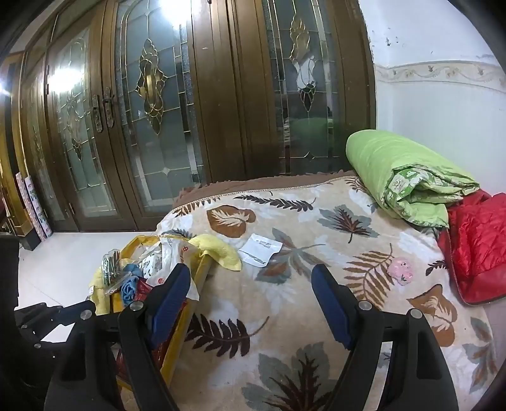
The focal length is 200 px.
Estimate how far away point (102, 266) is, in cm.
23.1
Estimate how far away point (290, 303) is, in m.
0.276
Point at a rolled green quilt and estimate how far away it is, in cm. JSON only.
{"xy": [408, 177], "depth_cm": 30.1}
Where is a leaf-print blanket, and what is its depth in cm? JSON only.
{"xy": [285, 316], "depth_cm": 25.8}
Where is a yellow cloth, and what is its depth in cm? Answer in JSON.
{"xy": [218, 250], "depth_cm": 33.7}
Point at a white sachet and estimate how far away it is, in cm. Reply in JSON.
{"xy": [261, 250], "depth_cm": 37.2}
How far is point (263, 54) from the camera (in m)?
0.728
